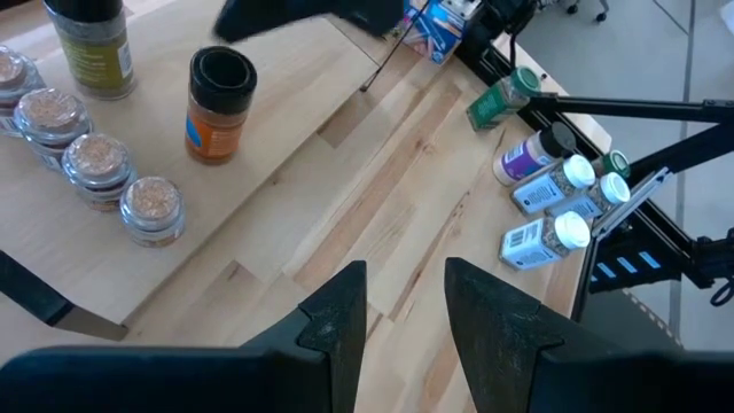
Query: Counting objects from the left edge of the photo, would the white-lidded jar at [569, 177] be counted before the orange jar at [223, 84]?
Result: No.
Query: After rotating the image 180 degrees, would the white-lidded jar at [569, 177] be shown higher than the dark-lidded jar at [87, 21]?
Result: Yes.
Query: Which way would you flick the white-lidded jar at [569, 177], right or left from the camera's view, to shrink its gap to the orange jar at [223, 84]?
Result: Left.
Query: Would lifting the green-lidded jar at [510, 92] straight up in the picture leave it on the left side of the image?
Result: No.
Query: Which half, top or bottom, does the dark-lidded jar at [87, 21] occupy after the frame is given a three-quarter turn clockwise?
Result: Bottom.
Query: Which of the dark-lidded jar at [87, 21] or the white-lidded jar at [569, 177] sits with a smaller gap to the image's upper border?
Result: The dark-lidded jar.
